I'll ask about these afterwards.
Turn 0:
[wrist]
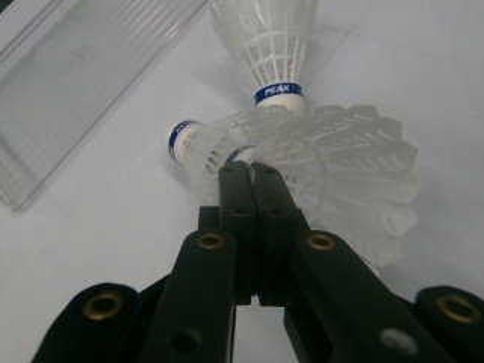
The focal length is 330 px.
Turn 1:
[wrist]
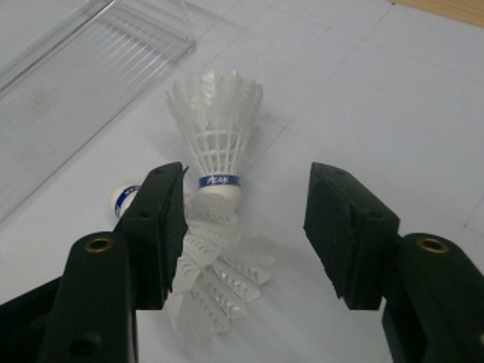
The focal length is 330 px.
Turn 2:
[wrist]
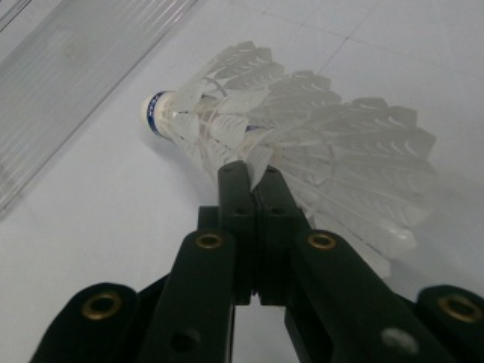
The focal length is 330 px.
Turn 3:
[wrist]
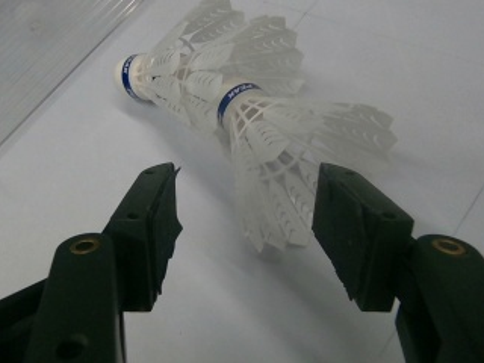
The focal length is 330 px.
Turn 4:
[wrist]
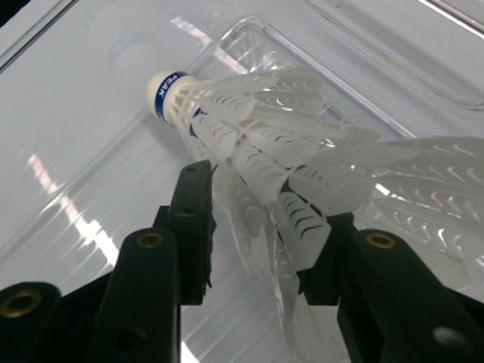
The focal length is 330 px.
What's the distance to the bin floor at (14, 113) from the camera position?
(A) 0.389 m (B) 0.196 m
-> B
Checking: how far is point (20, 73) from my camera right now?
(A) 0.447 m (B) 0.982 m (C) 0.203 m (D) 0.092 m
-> C
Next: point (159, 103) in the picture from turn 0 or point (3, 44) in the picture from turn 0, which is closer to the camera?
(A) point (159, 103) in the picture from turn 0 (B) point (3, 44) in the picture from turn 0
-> A
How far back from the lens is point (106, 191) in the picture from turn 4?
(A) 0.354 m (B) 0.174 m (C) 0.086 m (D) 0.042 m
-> B
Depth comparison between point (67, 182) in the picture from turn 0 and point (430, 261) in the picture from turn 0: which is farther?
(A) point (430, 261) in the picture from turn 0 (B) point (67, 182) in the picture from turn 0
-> B
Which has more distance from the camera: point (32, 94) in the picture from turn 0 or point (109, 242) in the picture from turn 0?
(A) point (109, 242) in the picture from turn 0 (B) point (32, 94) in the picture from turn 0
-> B
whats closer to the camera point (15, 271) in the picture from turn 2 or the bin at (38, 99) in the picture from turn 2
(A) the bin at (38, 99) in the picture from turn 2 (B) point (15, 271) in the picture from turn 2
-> B
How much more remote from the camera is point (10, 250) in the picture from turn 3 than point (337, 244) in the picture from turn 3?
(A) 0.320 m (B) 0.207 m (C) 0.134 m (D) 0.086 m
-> D
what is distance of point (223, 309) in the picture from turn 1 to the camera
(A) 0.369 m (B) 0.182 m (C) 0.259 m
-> B
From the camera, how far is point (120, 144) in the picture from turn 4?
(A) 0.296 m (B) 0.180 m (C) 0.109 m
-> B
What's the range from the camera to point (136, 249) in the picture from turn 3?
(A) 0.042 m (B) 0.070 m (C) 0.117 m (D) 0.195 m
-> B
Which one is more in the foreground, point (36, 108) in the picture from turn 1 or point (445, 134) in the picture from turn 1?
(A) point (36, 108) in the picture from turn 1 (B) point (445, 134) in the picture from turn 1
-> B
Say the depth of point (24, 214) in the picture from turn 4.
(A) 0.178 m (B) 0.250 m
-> A
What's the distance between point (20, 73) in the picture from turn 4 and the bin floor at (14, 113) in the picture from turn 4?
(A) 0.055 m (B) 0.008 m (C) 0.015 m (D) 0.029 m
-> D
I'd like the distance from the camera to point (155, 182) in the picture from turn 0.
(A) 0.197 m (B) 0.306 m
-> A
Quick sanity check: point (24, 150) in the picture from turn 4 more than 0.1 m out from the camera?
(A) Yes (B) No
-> A
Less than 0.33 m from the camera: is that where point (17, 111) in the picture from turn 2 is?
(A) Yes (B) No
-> A
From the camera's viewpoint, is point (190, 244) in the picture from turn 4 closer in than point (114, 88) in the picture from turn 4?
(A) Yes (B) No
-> A
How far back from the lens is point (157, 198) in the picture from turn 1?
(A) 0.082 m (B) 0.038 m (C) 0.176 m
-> A
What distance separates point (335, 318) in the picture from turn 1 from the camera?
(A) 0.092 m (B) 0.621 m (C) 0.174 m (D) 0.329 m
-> C
